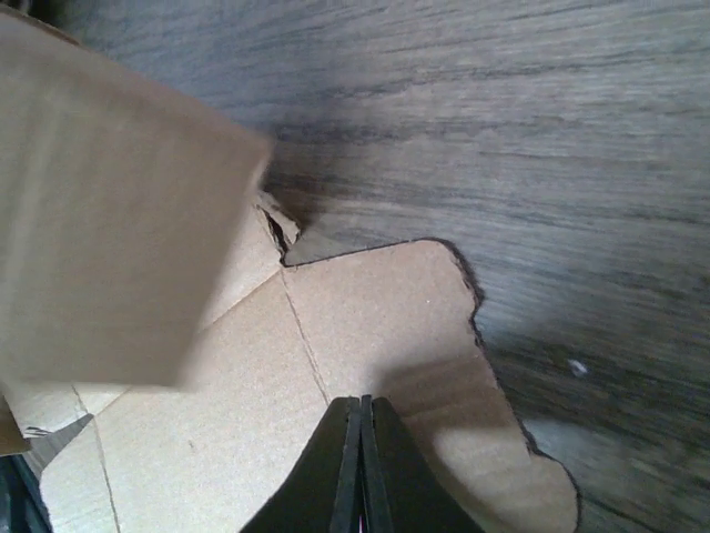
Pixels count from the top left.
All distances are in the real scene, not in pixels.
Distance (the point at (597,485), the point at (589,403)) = 1.4 centimetres
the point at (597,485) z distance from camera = 7.0 centimetres
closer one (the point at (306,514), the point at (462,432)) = the point at (306,514)
